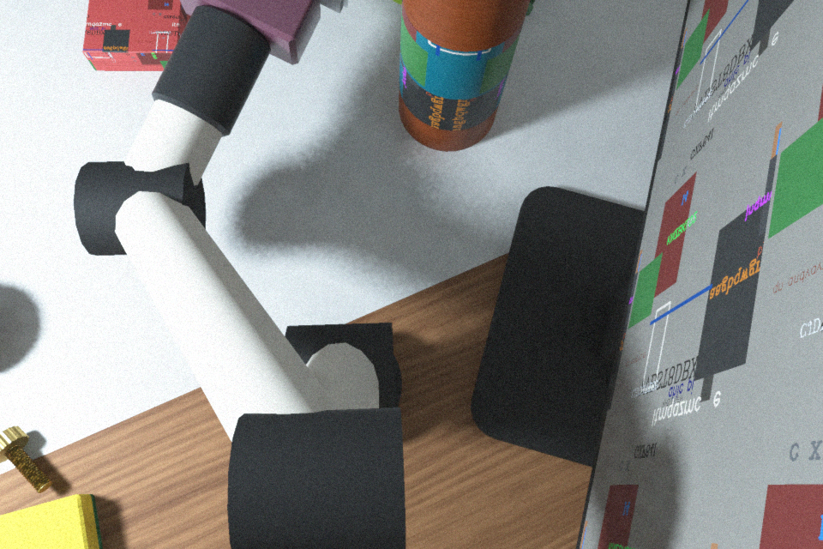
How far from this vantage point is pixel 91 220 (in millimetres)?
475

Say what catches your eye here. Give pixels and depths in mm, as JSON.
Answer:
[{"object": "monitor", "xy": [693, 307], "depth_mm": 378}]

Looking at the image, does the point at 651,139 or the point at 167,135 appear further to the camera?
the point at 651,139

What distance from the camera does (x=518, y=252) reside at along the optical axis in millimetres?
611

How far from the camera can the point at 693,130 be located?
465 mm

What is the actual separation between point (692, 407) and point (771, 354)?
0.071 m

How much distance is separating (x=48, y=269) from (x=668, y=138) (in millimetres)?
499

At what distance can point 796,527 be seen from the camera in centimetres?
23.0

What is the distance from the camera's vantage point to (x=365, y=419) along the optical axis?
31.2cm

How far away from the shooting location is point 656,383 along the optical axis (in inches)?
15.82

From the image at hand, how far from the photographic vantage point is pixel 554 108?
26.06 inches

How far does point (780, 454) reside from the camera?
25.2 centimetres

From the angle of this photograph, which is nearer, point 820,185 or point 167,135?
point 820,185

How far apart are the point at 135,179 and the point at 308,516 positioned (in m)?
0.283

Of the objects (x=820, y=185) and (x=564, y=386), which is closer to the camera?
(x=820, y=185)

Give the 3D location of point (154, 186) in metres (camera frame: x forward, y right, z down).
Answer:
(0.477, -0.167, -0.057)

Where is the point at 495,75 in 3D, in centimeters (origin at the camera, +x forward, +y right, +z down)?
(54.1, 6.2, -14.7)

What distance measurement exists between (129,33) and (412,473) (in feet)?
1.452
